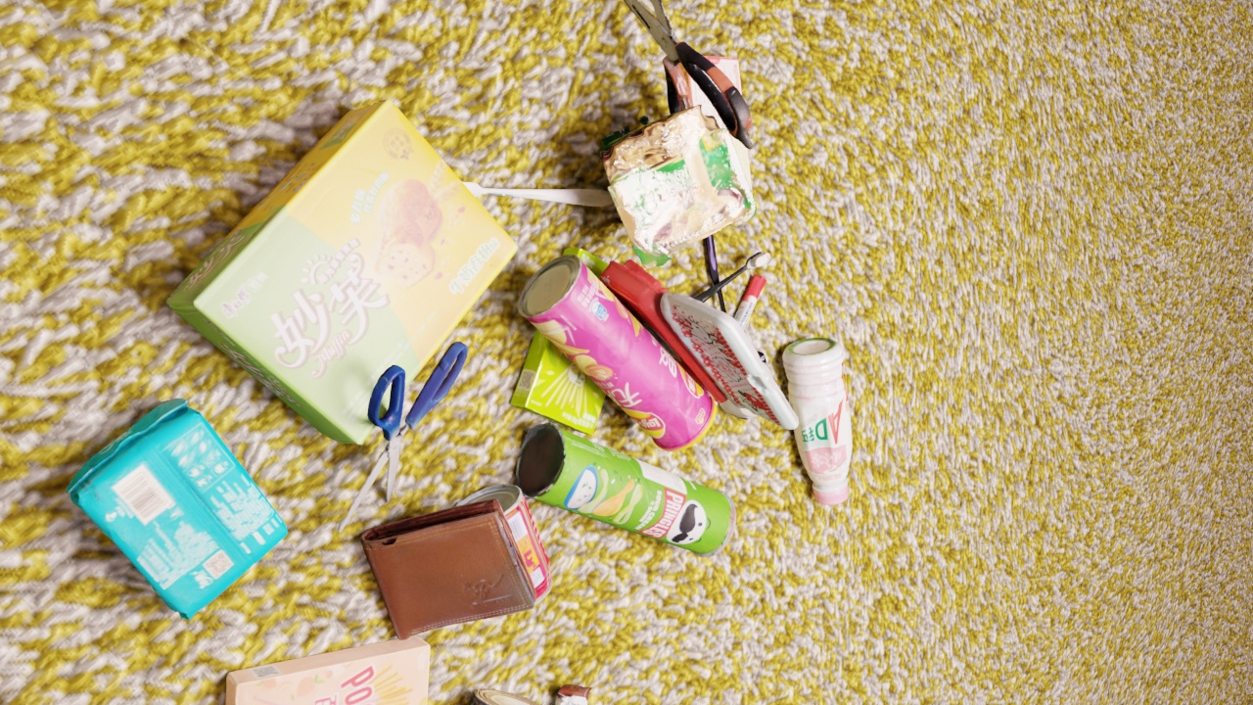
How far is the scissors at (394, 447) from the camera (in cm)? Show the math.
Opposite edges: (466, 345), (339, 530)
True size across the line of sight ≈ 17.0 cm
Apparent size = √((466 − 339)² + (530 − 345)²) = 224 px
Focal length ≈ 900 px
Depth = focal length × true size / apparent size = 900 × 17.0 / 224 = 68.3 cm
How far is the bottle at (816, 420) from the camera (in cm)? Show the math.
Opposite edges: (812, 338), (825, 505)
True size across the line of sight ≈ 19.5 cm
Apparent size = √((825 − 812)² + (505 − 338)²) = 168 px
Depth = focal length × true size / apparent size = 900 × 19.5 / 168 = 104.5 cm
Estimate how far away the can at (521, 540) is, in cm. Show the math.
Opposite edges: (472, 493), (550, 588)
True size across the line of sight ≈ 10.7 cm
Apparent size = √((550 − 472)² + (588 − 493)²) = 123 px
Depth = focal length × true size / apparent size = 900 × 10.7 / 123 = 78.3 cm
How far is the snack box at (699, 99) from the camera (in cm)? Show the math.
Opposite edges: (721, 56), (741, 188)
True size across the line of sight ≈ 13.8 cm
Apparent size = √((741 − 721)² + (188 − 56)²) = 134 px
Depth = focal length × true size / apparent size = 900 × 13.8 / 134 = 92.7 cm
